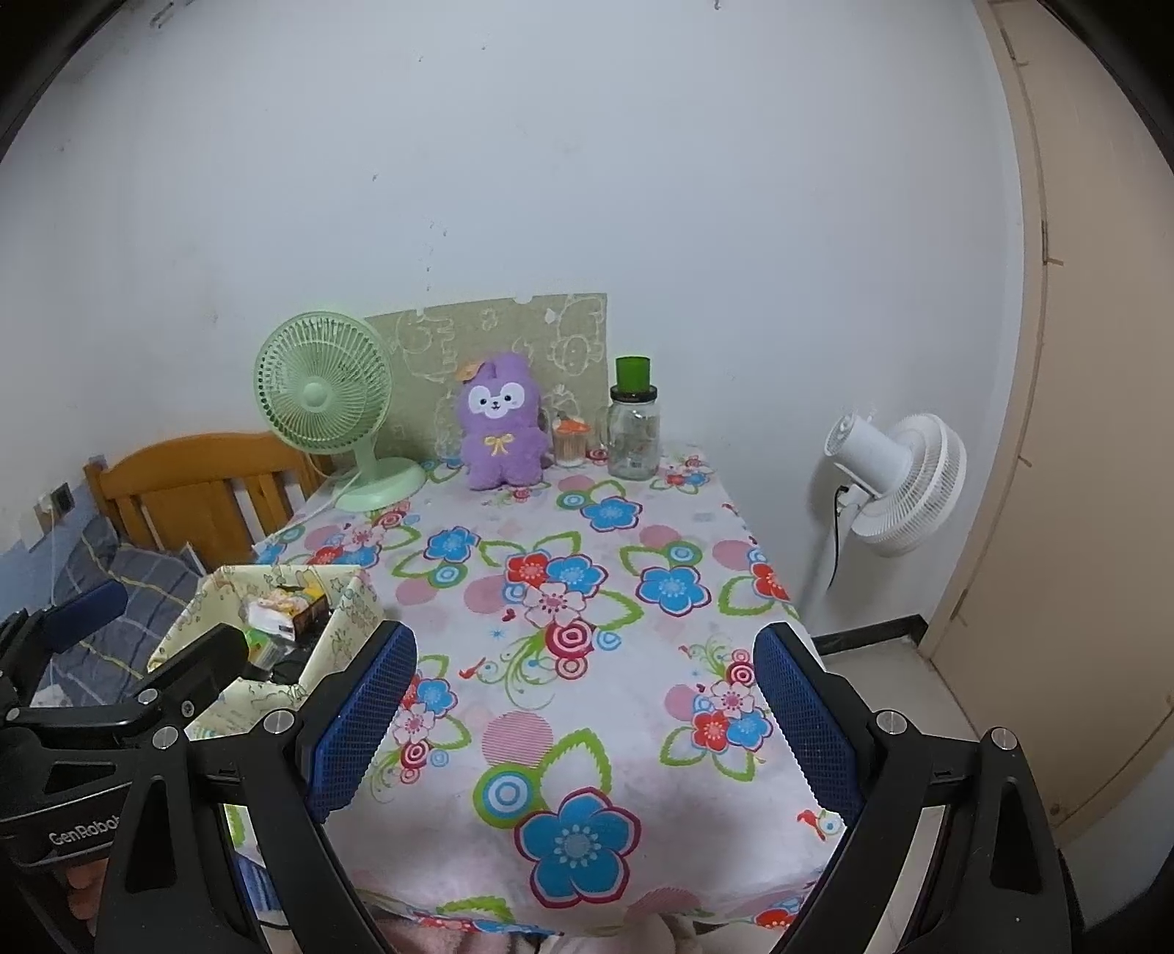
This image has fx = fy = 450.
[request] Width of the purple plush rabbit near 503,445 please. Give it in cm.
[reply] About 12.4 cm across.
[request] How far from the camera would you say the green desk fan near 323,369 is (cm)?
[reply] 51.8 cm, roughly.
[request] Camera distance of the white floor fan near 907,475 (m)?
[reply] I'd say 0.655 m.
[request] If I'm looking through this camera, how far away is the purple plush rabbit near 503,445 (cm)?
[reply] 68.2 cm.
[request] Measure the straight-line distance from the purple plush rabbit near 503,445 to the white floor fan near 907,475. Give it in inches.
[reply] I'd say 27.5 in.
